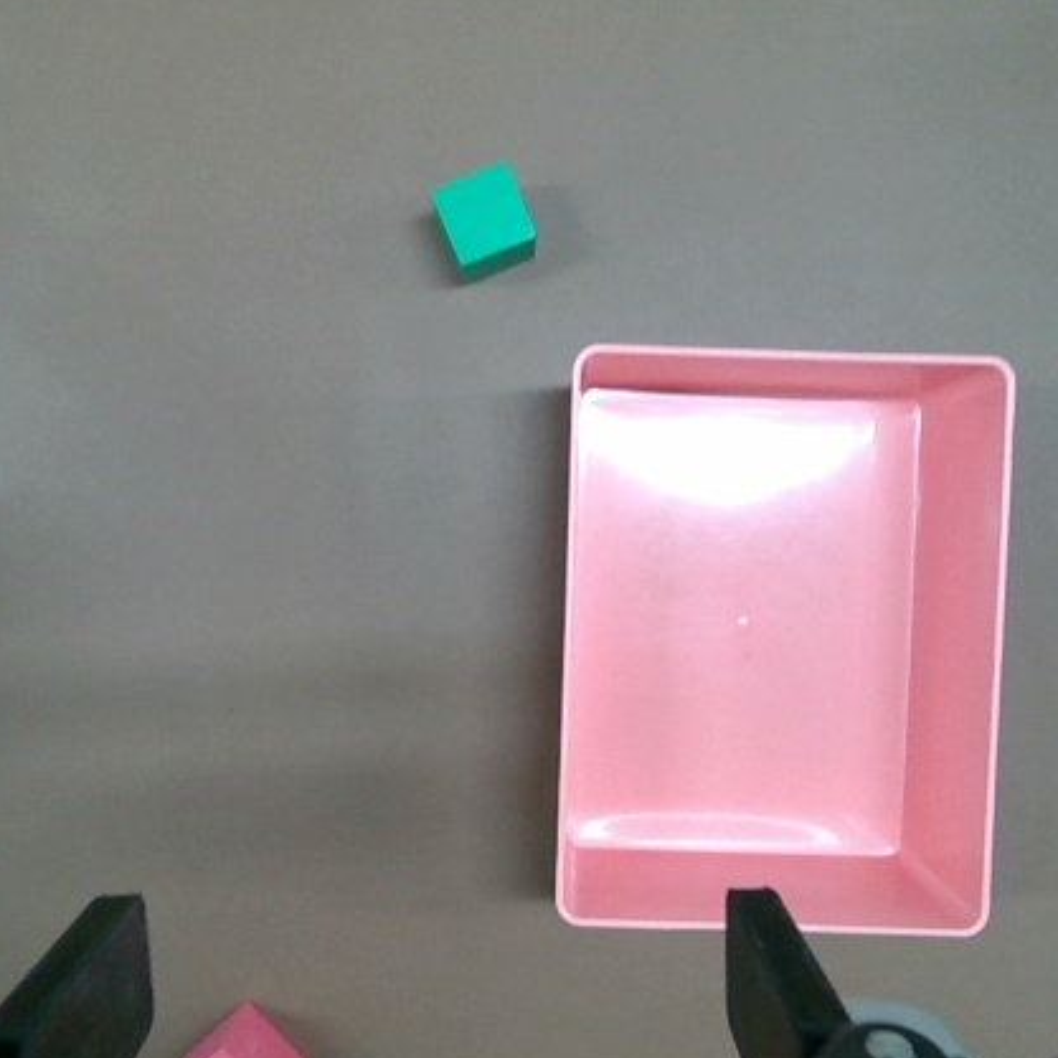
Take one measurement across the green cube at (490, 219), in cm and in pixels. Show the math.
True size: about 5.3 cm
Opposite edges: (445, 237), (527, 205)
Apparent size = sqrt((527 - 445)^2 + (237 - 205)^2) = 88 px
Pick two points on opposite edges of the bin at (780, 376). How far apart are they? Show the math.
True size: about 25.7 cm
Opposite edges: (565, 635), (1001, 649)
Apparent size = sqrt((1001 - 565)^2 + (649 - 635)^2) = 436 px
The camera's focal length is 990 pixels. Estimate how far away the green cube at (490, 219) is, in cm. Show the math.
Distance from the camera = focal length * true size / apparent size = 990 * 5.3 / 88 = 59.6 cm
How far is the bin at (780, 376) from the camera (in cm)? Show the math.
Distance from the camera = focal length * true size / apparent size = 990 * 25.7 / 436 = 58.4 cm
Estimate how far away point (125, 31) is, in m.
0.633
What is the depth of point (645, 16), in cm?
62.6
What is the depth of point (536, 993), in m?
0.655
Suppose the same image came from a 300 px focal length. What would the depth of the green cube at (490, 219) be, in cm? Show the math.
Distance from the camera = focal length * true size / apparent size = 300 * 5.3 / 88 = 18.1 cm
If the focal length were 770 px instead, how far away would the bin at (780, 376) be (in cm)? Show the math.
Distance from the camera = focal length * true size / apparent size = 770 * 25.7 / 436 = 45.4 cm
